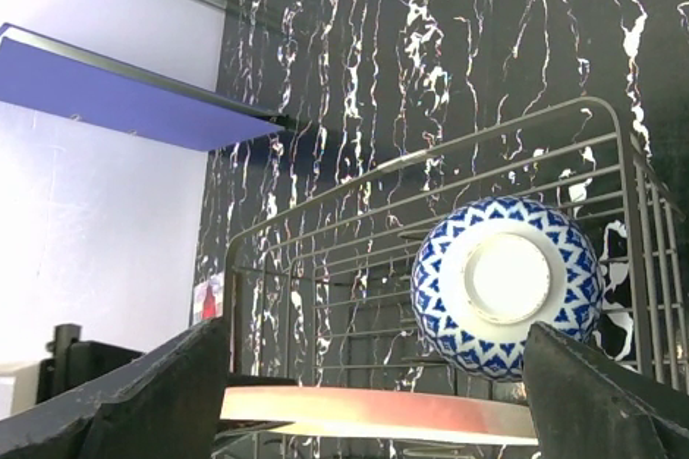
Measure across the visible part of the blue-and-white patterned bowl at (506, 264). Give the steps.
True size ~ 10.6 cm
Opposite edges: (424, 333), (584, 236)
Size in the image = sqrt((584 - 424)**2 + (333 - 236)**2) = 187 px
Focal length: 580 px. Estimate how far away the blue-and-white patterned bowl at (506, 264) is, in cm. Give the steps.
Distance from the camera = focal length * true size / size in the image = 580 * 10.6 / 187 = 32.9 cm
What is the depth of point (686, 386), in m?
0.319
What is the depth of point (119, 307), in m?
0.860
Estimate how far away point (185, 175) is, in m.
0.931
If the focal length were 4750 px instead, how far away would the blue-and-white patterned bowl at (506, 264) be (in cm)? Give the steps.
Distance from the camera = focal length * true size / size in the image = 4750 * 10.6 / 187 = 269.3 cm
